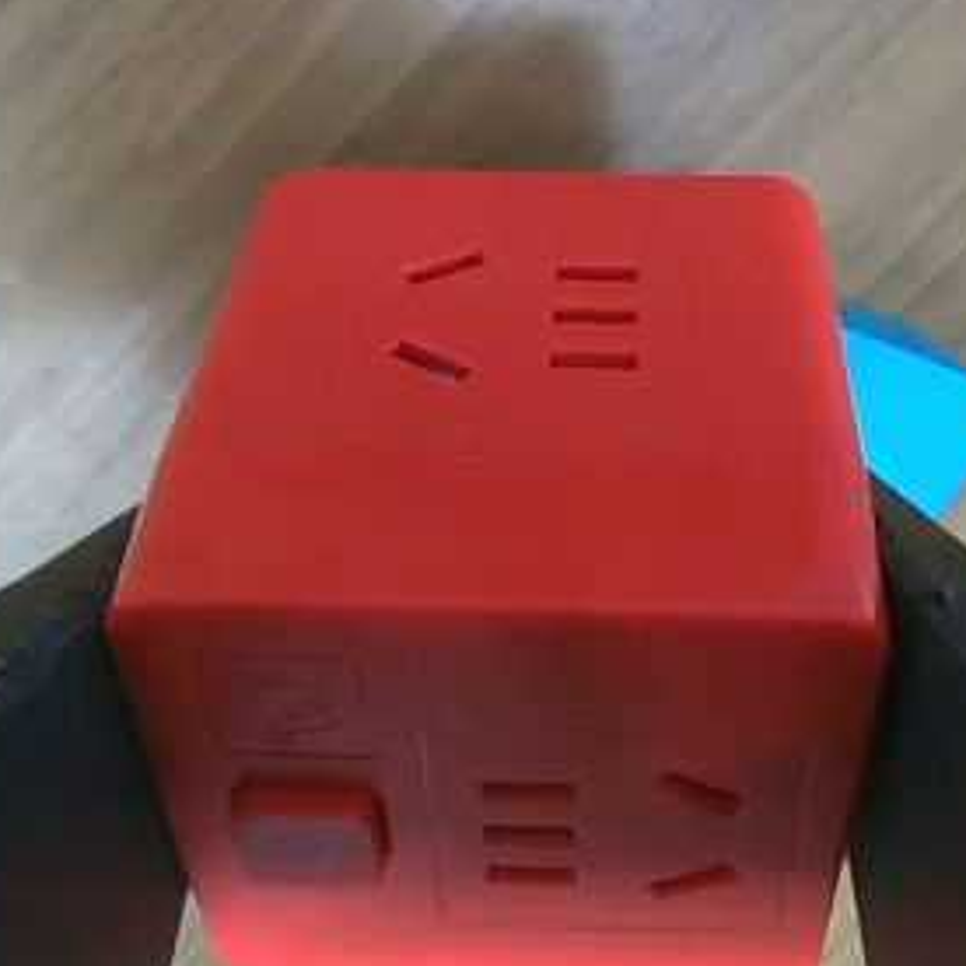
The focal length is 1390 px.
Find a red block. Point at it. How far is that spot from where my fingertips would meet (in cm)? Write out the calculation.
Where the fingertips would meet: pixel (525, 501), depth ≈ 14.9 cm
Red block: pixel (502, 624), depth ≈ 9.6 cm
Forward = object depth - fingertip depth = 9.6 - 14.9 = -5.3 cm
Right of the fingertips ≈ 0.0 cm
Down from the fingertips ≈ 0.2 cm
Distance = √(forward² + right² + down²) = √((-5.3)² + 0.0² + 0.2²) = 5.3 cm
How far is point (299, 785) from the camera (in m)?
0.083
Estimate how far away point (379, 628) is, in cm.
9.7
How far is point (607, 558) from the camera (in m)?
0.099
